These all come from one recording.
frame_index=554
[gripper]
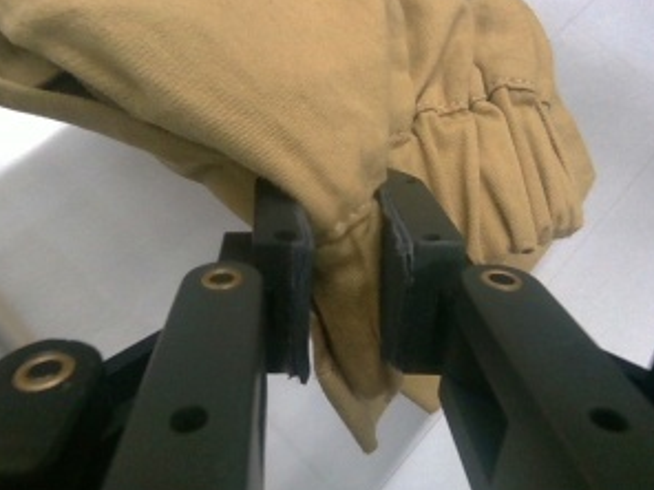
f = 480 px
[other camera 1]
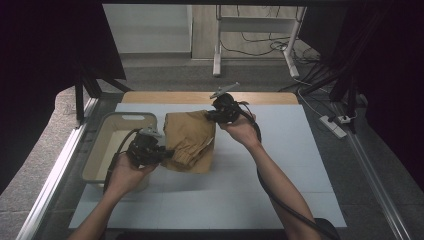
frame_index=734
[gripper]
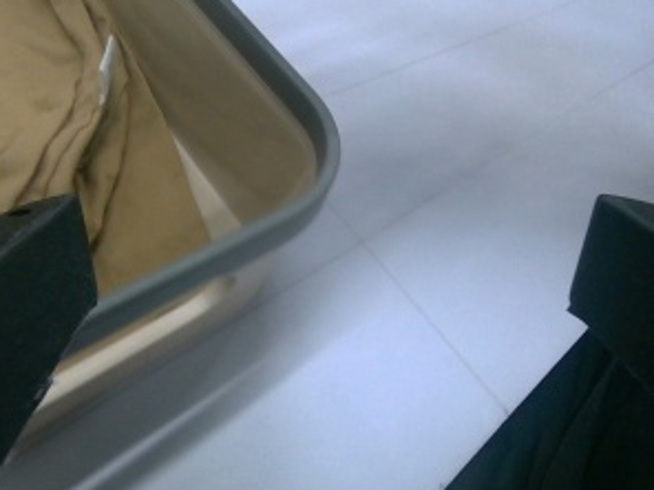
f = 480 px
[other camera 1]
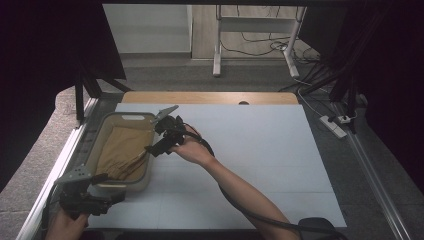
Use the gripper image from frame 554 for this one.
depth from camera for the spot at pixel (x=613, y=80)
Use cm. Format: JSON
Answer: {"result_cm": 30.3}
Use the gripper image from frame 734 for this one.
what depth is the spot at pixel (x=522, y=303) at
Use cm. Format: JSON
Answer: {"result_cm": 26.0}
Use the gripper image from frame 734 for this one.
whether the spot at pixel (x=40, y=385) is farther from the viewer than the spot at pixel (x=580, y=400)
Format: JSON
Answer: {"result": false}
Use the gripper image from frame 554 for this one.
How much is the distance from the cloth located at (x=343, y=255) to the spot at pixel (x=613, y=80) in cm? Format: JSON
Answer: {"result_cm": 28.7}
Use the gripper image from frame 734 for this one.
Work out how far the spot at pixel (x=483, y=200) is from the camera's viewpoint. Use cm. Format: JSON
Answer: {"result_cm": 29.2}
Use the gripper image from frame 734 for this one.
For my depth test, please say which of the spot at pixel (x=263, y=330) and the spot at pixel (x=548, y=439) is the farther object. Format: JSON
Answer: {"result": "spot at pixel (x=548, y=439)"}
